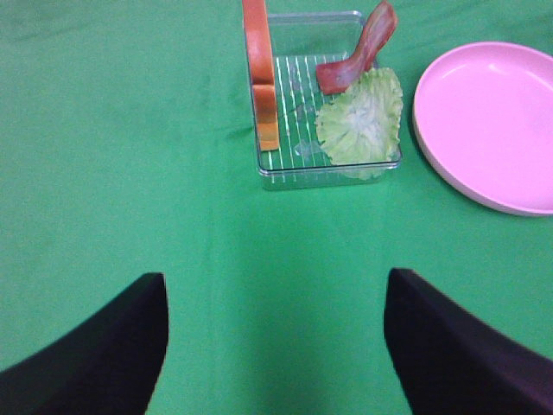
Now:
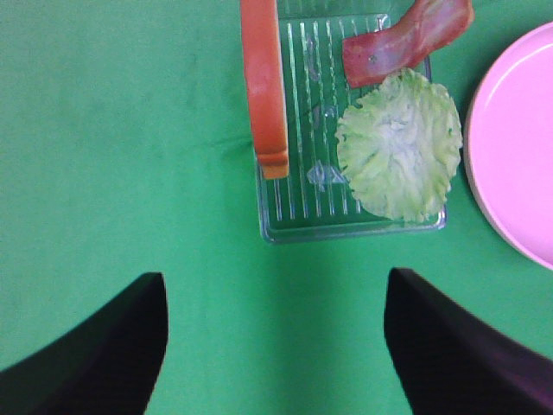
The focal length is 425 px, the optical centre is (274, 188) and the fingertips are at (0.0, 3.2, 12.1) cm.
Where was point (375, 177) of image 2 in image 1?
[348, 149]
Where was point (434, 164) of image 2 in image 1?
[388, 121]
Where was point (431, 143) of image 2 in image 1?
[384, 109]
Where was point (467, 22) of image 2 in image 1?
[394, 26]
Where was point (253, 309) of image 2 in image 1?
[251, 249]
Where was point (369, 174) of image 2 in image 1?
[343, 146]
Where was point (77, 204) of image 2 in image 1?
[110, 170]
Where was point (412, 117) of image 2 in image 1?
[370, 102]
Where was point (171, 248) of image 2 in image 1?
[183, 201]
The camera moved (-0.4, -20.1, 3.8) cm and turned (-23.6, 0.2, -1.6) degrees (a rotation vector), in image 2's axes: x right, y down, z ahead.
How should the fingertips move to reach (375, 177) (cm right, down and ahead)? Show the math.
Match in image 1: (348, 149)
Lens distortion: small
With the camera's turn undone = (348, 149) rotated by (23.6, -0.2, 1.6) degrees = (360, -43)
Disparity in y = -43 − 177 = -220 px
Pixels from centre = -43 − 188 = -231 px
Depth = (focal length × move down − pixels from centre × move ahead) / disparity = (425 × (-20.1) − (-231) × 3.8) / (-220) = (-8542.5 − (-877.8)) / (-220) = -7664.7 / (-220) = 34.8 cm
Right of the camera = (x − centre x) × depth / focal length = (375 − 274) × 34.8 / 425 = 8.3 cm
Down from the camera = (y − centre y) × depth / focal length = (177 − 188) × 34.8 / 425 = -0.9 cm
From the fingertips = (right, down, depth) − fingertips = (8.3, -0.9, 34.8) − (0.0, 3.2, 12.1) = (8.3, -4.1, 22.7) cm
Would closing now pinch that exact spot? no
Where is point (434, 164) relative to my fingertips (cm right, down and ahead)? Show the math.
Match in image 1: (388, 121)
Lens distortion: small
With the camera's turn undone = (388, 121) rotated by (23.6, -0.2, 1.6) degrees = (410, -79)
Disparity in y = -79 − 164 = -243 px
Pixels from centre = -79 − 188 = -267 px
Depth = (focal length × move down − pixels from centre × move ahead) / disparity = (425 × (-20.1) − (-267) × 3.8) / (-243) = (-8542.5 − (-1014.6)) / (-243) = -7527.9 / (-243) = 31.0 cm
Right of the camera ≈ 11.5 cm
Down from the camera ≈ -1.7 cm
From the fingertips = (right, down, depth) − fingertips = (11.5, -1.7, 31.0) − (0.0, 3.2, 12.1) = (11.5, -4.9, 18.9) cm
Would closing now pinch that exact spot? no
